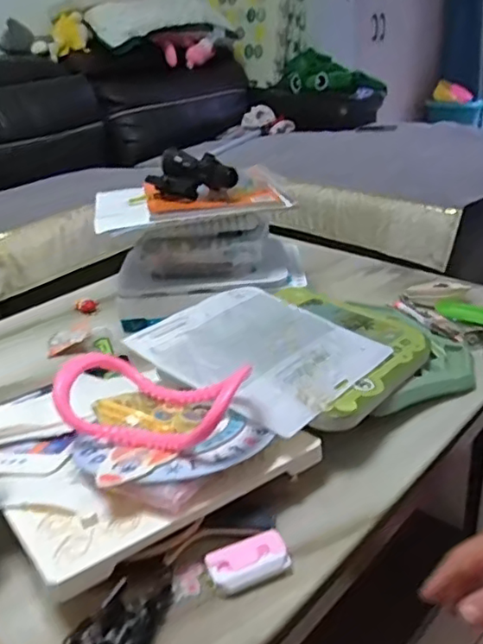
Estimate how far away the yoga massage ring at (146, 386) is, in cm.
59.1
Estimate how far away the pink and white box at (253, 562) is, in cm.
52.6
